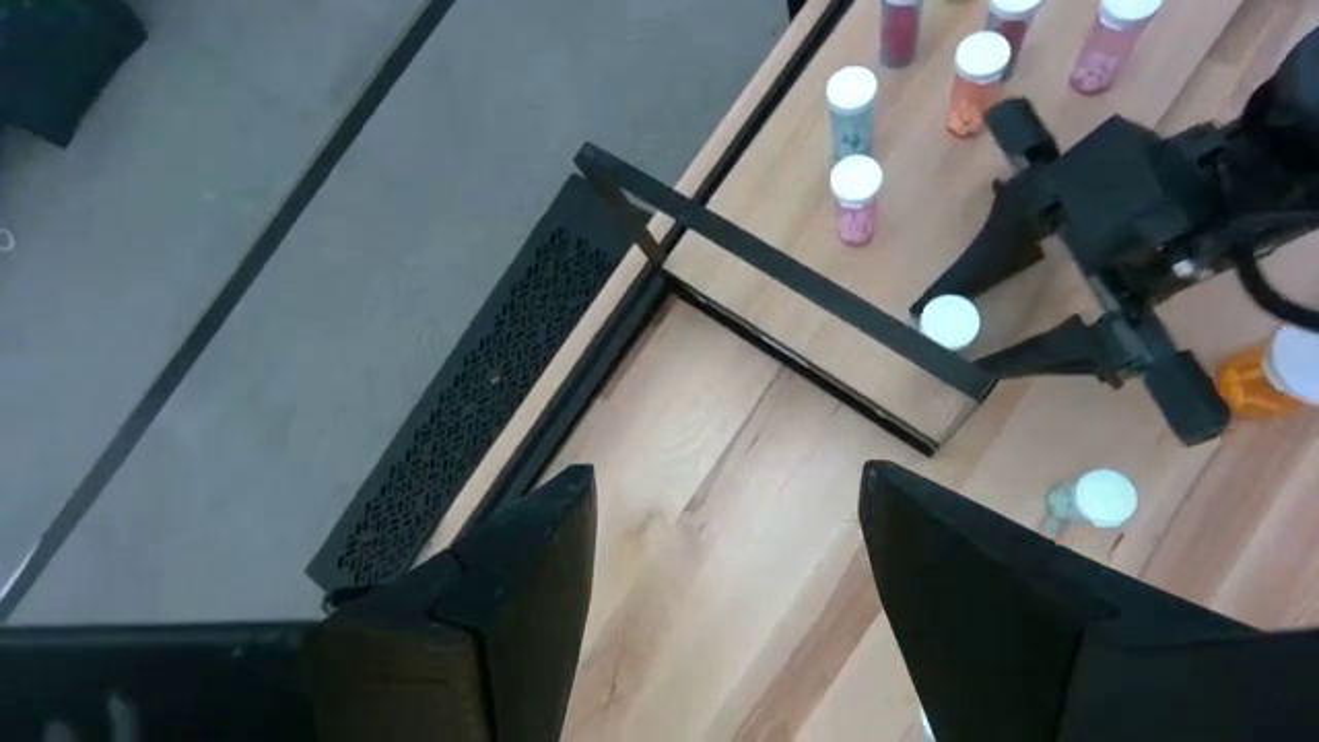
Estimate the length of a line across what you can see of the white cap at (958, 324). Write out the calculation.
Actual size ~ 2.7 cm
Endpoints: (923, 307), (977, 334)
Size in pixels = sqrt((977 - 923)**2 + (334 - 307)**2) = 60 px
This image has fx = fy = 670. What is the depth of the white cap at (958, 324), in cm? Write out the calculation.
Distance = focal length * actual size / size in pixels = 670 * 2.7 / 60 = 30.2 cm
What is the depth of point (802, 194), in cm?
41.5
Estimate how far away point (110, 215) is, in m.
1.891
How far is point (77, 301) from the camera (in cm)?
184.2
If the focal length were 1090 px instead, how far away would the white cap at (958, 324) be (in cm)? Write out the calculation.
Distance = focal length * actual size / size in pixels = 1090 * 2.7 / 60 = 49.0 cm
